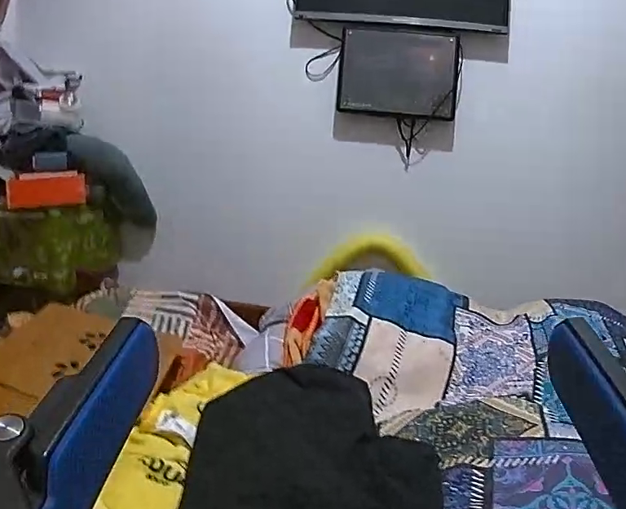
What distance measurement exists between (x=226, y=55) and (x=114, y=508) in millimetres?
1573

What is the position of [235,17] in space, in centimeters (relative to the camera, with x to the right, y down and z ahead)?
(-29.0, -84.0, 164.2)

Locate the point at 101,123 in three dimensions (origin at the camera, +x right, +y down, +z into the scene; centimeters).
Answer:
(-85.4, -49.6, 182.7)

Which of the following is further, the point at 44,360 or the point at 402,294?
the point at 402,294

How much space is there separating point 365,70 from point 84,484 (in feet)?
5.280

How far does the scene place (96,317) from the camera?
1039 millimetres

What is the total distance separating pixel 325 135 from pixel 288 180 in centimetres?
20.8

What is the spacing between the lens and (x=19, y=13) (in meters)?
1.771

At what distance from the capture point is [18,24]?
5.849 ft

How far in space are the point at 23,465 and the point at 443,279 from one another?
176.4 cm

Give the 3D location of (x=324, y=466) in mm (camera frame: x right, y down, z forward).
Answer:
(9, 221, 488)

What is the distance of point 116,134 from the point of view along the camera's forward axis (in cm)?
182.8

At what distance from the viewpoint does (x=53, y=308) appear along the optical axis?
3.331 ft

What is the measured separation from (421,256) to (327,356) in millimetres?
999

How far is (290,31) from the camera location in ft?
5.323

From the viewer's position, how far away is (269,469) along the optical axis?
1.571 ft

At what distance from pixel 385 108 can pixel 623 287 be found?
112.7cm

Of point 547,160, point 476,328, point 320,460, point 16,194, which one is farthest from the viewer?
point 547,160

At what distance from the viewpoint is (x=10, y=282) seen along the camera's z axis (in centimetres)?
152.8

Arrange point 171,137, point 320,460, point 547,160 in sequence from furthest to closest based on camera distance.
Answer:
1. point 171,137
2. point 547,160
3. point 320,460

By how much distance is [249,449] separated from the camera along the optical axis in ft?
1.670

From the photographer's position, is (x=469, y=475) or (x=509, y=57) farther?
(x=509, y=57)

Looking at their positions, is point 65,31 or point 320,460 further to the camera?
point 65,31
